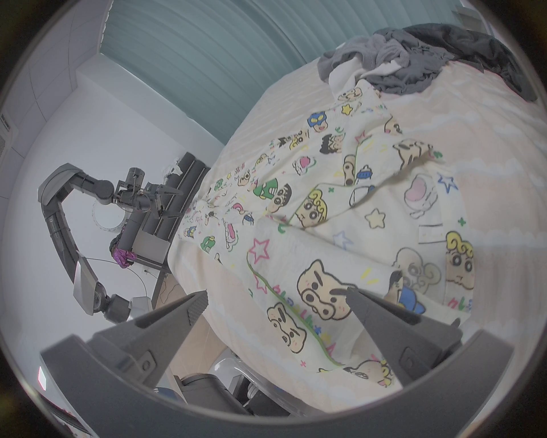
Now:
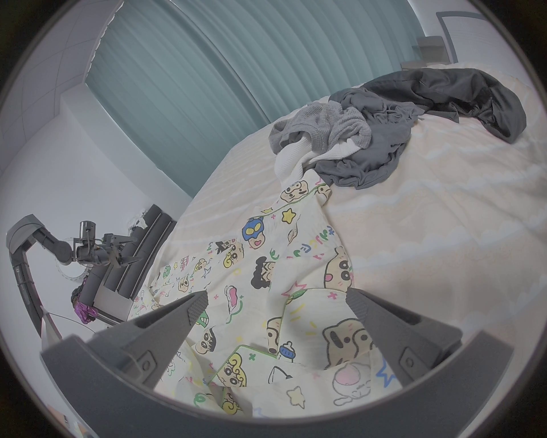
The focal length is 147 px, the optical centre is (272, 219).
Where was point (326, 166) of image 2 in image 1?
[375, 79]
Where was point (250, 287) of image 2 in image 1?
[320, 153]
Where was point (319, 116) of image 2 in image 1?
[367, 44]
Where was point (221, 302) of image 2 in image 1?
[289, 173]
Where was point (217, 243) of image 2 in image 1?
[279, 139]
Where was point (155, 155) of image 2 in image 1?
[186, 104]
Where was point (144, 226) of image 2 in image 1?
[180, 172]
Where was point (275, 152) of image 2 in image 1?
[324, 76]
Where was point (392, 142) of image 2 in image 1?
[426, 66]
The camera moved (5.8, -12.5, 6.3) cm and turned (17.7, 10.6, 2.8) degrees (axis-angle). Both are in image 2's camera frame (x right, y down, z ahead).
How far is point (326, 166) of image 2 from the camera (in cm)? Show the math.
Match in image 1: (375, 79)
Lens distortion: too large to triangulate
Depth by eye ≈ 23.4 cm
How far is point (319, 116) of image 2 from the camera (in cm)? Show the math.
Match in image 1: (367, 44)
Lens distortion: too large to triangulate
Depth by eye ≈ 22.5 cm
